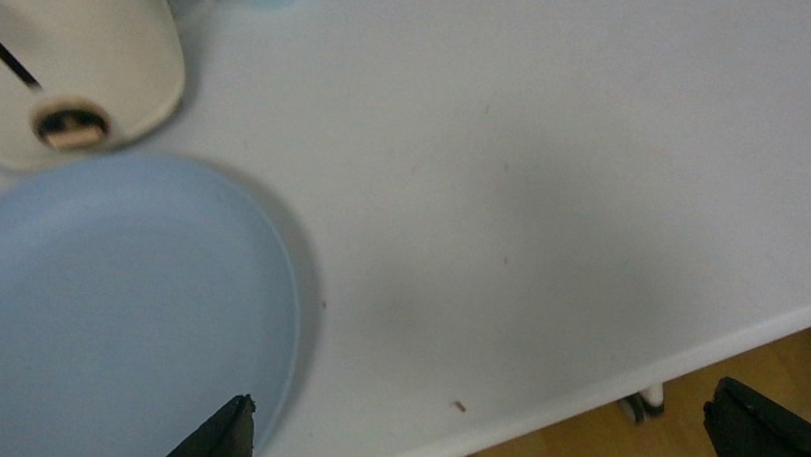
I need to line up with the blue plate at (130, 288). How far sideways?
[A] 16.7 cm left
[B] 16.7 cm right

A

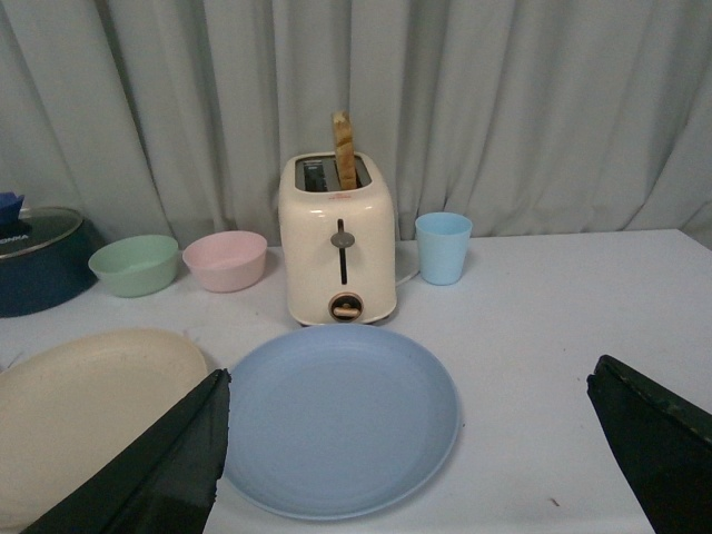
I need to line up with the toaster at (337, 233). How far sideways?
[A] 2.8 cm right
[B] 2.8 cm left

B

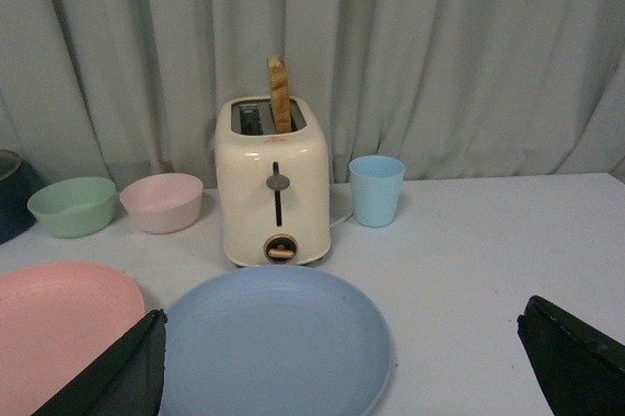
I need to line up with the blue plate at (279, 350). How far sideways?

1.9 cm left

